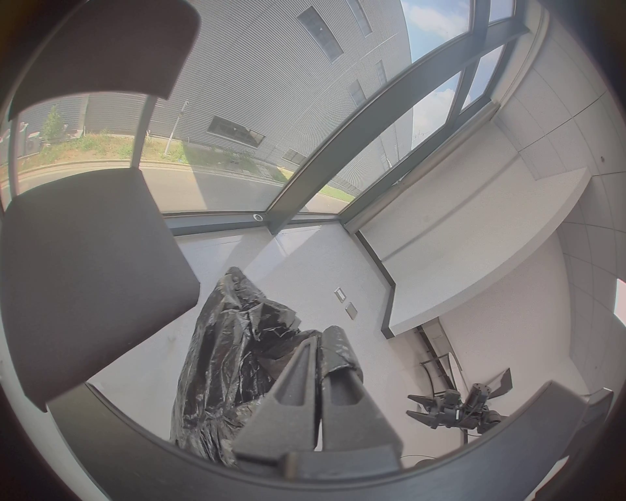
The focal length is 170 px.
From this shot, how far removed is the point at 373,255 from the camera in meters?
2.676

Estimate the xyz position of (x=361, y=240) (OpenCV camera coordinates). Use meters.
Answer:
(0.787, -0.177, 2.726)

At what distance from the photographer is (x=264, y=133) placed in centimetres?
62.0

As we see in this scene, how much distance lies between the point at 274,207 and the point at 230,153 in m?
0.555

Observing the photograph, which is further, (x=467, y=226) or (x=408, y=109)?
(x=467, y=226)

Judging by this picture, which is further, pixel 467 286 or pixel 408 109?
pixel 467 286

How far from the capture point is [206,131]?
454 mm

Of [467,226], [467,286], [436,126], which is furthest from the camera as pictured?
[467,226]

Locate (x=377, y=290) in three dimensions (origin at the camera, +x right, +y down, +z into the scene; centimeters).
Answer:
(82.7, 50.2, 208.4)

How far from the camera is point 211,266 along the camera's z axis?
28.79 inches

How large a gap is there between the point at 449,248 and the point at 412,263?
60.9 centimetres

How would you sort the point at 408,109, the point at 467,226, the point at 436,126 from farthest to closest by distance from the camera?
the point at 467,226 → the point at 436,126 → the point at 408,109

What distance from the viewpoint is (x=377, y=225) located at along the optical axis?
2576mm

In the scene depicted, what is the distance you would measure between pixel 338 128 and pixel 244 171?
587 millimetres

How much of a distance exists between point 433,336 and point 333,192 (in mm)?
2640

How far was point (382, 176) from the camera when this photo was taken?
209.8cm

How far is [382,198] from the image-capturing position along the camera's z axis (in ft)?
7.189

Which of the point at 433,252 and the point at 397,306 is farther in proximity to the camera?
the point at 433,252

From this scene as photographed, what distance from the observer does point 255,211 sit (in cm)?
109.5

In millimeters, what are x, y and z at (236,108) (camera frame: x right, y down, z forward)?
(-270, -505, 446)

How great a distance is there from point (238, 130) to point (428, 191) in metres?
2.563

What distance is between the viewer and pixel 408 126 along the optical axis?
3.948 feet

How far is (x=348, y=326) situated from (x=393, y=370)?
2.449 ft
